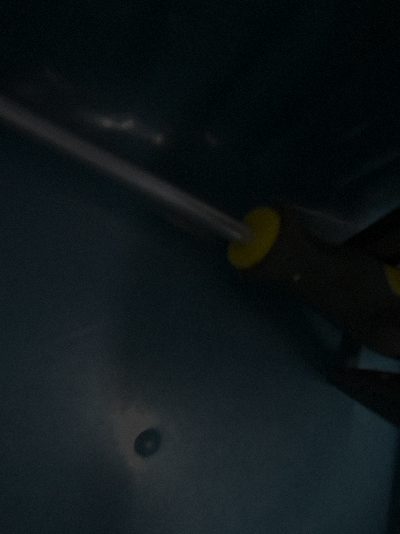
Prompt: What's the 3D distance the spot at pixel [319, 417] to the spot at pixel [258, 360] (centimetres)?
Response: 3.4 cm

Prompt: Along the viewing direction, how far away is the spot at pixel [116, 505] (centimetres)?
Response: 5.7 cm

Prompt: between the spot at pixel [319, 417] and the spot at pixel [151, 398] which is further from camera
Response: the spot at pixel [319, 417]

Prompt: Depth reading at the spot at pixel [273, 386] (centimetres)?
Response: 8.3 cm

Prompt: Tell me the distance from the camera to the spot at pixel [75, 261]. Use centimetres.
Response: 6.2 cm

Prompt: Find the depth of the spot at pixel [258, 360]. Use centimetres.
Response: 8.2 cm

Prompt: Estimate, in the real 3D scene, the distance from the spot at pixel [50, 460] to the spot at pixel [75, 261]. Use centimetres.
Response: 4.3 cm

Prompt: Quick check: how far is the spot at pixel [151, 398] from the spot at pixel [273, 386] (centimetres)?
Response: 3.7 cm

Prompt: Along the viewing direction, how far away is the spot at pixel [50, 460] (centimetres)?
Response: 5.3 cm

